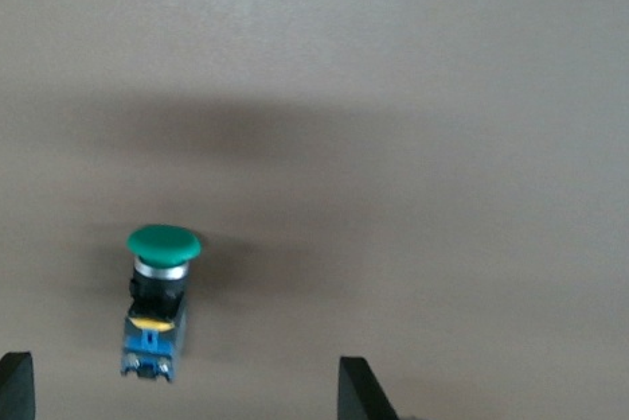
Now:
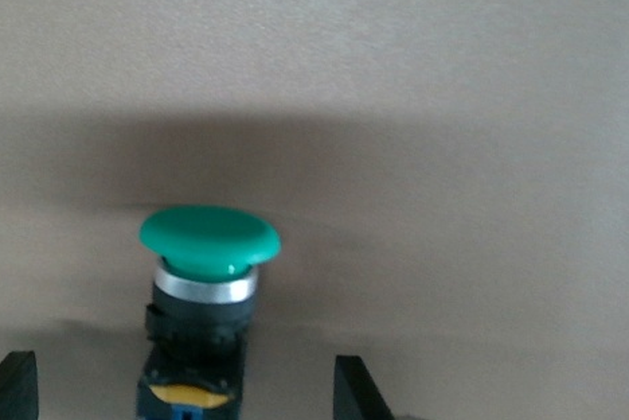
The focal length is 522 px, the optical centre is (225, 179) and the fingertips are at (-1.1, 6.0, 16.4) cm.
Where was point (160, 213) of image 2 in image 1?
[138, 230]
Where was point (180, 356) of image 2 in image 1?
[147, 304]
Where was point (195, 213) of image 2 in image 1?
[157, 230]
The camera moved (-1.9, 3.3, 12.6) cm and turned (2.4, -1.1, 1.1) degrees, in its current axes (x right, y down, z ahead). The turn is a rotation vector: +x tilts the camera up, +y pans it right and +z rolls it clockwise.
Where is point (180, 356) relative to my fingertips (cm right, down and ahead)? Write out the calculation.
In image 1: (147, 304)
Lens distortion: small, but the point shifts too little to triangulate reliably
Depth ≈ 13.6 cm
Right of the camera = (x - centre x) · depth / focal length = (180 - 225) · 13.6 / 522 = -1.2 cm
Down from the camera = (y - centre y) · depth / focal length = (356 - 179) · 13.6 / 522 = 4.6 cm
Offset = (right, down, depth) - fingertips = (-1.2, 4.6, 13.6) - (-1.1, 6.0, 16.4) = (-0.1, -1.4, -2.8) cm
Would the fingertips close on that exact spot? maybe
